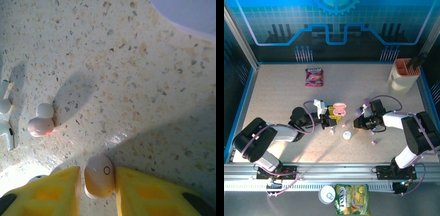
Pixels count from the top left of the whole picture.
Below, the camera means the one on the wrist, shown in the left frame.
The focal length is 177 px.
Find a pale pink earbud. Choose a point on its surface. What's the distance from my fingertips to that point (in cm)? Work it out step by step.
Where the fingertips would meet: at (97, 175), depth ≈ 9.3 cm
Pale pink earbud: at (99, 177), depth ≈ 8.8 cm
Ahead = object depth - fingertip depth = 8.8 - 9.3 = -0.5 cm
Right of the fingertips ≈ 0.1 cm
Down from the fingertips ≈ -0.1 cm
Straight-line distance = √(ahead² + right² + down²) = √((-0.5)² + 0.1² + (-0.1)²) = 0.5 cm
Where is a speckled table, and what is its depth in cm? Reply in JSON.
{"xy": [139, 81], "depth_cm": 7.8}
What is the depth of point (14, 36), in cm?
14.8
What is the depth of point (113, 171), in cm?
9.3
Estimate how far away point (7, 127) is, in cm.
17.8
